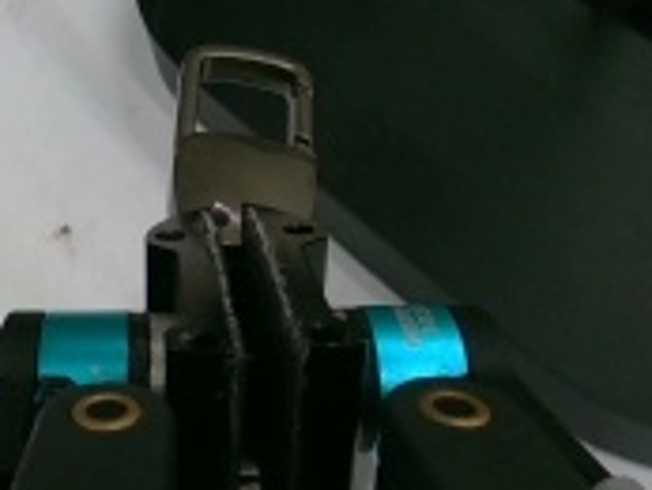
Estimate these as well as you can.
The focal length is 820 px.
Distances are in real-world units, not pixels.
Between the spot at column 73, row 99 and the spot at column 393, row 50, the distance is twelve centimetres.
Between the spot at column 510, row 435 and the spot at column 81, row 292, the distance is twenty-two centimetres.
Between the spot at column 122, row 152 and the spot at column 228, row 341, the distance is twenty-three centimetres.
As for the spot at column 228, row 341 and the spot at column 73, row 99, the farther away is the spot at column 73, row 99.
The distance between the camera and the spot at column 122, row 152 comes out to thirty centimetres.
